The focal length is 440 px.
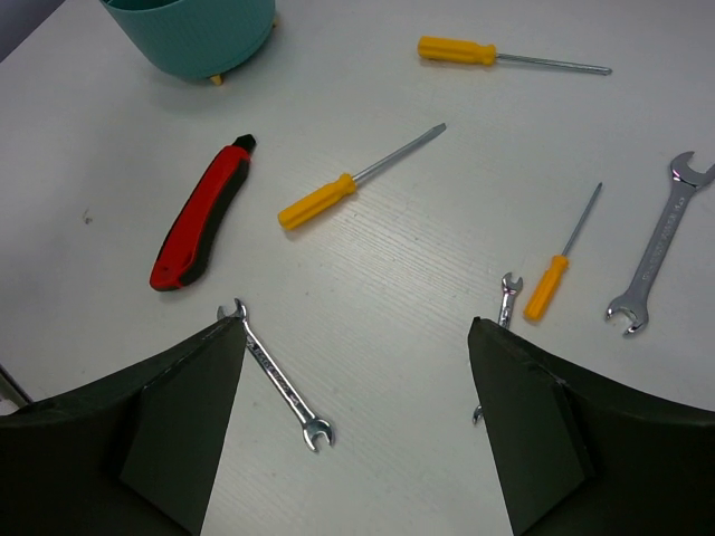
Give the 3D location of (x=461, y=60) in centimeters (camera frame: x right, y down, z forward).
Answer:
(9.5, -18.1, 38.4)

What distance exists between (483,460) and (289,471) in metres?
0.126

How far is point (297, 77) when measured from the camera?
0.423 metres

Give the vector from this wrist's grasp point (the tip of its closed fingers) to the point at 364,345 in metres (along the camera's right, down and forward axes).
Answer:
(0.008, 0.036, 0.165)

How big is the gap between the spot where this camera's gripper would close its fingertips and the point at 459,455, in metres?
0.174

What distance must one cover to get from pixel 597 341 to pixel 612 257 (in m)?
0.061

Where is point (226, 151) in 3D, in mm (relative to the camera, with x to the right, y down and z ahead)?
(-112, -101, 386)

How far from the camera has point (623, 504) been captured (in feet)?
0.204

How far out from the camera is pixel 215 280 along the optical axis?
0.357 metres

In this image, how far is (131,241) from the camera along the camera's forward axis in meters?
0.388

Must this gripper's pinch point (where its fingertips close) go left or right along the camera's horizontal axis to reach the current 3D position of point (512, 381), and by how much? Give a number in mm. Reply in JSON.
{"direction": "right", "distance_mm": 38}

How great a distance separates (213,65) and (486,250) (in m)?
0.304

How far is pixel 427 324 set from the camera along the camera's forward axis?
31.1cm

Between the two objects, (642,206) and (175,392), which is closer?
(175,392)

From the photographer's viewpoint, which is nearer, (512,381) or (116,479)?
(116,479)

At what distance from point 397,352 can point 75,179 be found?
360 millimetres

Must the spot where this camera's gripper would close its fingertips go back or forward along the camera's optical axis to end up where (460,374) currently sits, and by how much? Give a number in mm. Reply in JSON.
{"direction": "forward", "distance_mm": 145}

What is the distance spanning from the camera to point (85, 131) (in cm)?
45.4

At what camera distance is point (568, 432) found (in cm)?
7.7

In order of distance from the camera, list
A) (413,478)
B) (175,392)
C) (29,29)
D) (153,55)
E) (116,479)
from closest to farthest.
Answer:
(116,479) < (175,392) < (413,478) < (153,55) < (29,29)

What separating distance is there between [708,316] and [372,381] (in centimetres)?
22.1

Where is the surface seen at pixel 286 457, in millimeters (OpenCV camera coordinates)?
(-45, 129, 296)

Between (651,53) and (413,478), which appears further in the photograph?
(651,53)

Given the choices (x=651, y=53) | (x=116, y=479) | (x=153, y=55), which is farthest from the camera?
(x=153, y=55)

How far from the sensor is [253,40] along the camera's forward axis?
1.365 feet

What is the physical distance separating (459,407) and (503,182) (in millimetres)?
172

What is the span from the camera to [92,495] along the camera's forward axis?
0.067 meters
